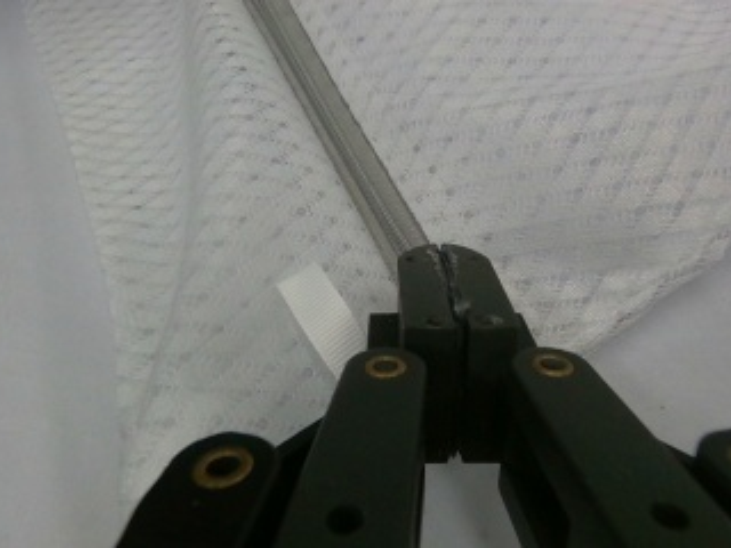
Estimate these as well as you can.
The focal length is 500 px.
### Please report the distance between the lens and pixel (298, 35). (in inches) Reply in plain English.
The z-distance from the camera to pixel (298, 35) is 6.4in.

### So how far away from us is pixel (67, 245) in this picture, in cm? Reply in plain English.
The distance from the camera to pixel (67, 245) is 14.9cm.

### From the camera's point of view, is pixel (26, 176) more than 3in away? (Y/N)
Y

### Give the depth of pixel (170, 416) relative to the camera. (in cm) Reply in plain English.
The distance from the camera to pixel (170, 416) is 10.5cm.

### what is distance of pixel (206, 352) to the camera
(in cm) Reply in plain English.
The distance between the lens and pixel (206, 352) is 11.5cm.

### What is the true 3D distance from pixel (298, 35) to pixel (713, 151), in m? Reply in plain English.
Measured in 3D, the distance from pixel (298, 35) to pixel (713, 151) is 0.127m.

